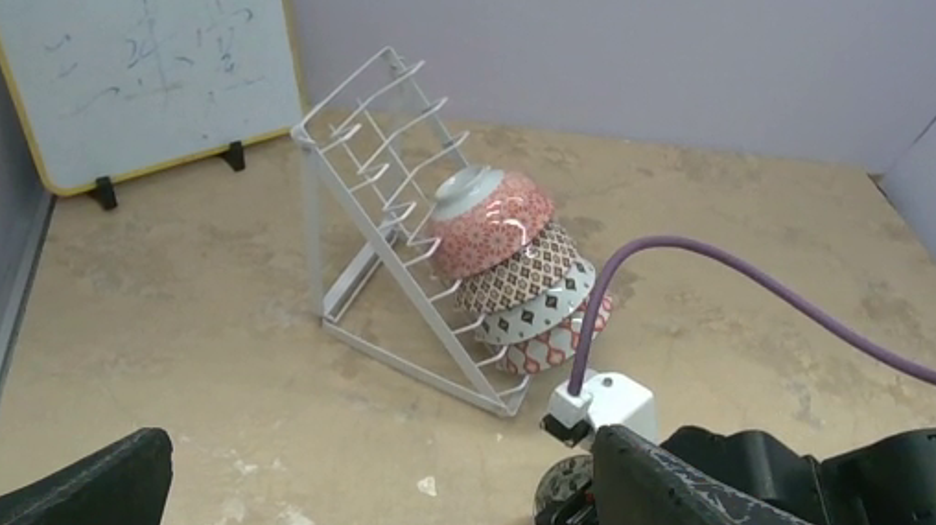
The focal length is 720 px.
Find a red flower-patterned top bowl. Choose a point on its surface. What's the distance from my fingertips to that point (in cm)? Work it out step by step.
Where the fingertips would meet: pixel (380, 443), depth ~ 14.8 cm
Red flower-patterned top bowl: pixel (491, 210), depth ~ 56.0 cm
Ahead = object depth - fingertip depth = 56.0 - 14.8 = 41.2 cm
Right of the fingertips ~ 6.3 cm
Down from the fingertips ~ -11.2 cm
Distance = sqrt(ahead**2 + right**2 + down**2) = sqrt(41.2**2 + 6.3**2 + (-11.2)**2) = 43.2 cm
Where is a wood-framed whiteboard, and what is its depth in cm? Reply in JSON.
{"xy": [146, 48], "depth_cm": 69.5}
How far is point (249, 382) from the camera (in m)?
0.62
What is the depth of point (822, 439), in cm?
71.9
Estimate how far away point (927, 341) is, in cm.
86.0
